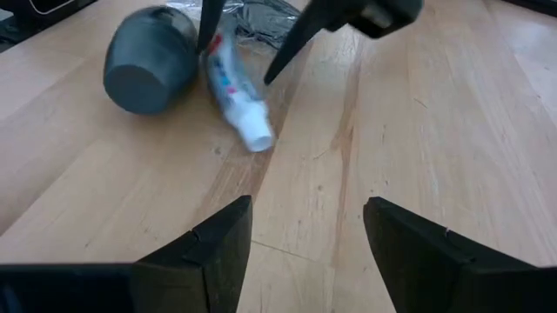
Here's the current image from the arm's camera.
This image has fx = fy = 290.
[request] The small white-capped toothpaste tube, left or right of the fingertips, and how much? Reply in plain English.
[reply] The side offset from the fingertips to the small white-capped toothpaste tube works out to 0.032 m left.
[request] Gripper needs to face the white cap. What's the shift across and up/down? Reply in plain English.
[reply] Before approaching the white cap, the arm must first move 0.026 m left and 0.017 m up.
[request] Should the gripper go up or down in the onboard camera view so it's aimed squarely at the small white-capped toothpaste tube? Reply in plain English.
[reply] In the wrist camera frame, the gripper points at the small white-capped toothpaste tube by going up.
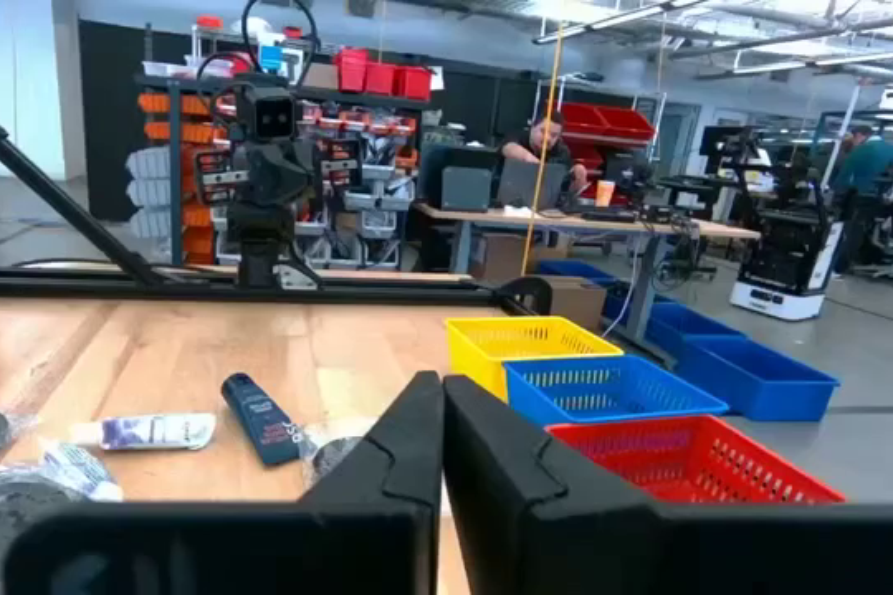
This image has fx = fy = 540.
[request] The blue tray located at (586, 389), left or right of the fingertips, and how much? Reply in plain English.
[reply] The side offset from the fingertips to the blue tray located at (586, 389) works out to 0.180 m right.
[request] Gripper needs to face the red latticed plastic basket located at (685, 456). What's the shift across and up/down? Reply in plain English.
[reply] Before approaching the red latticed plastic basket located at (685, 456), the arm must first move 0.226 m right and 0.208 m down.
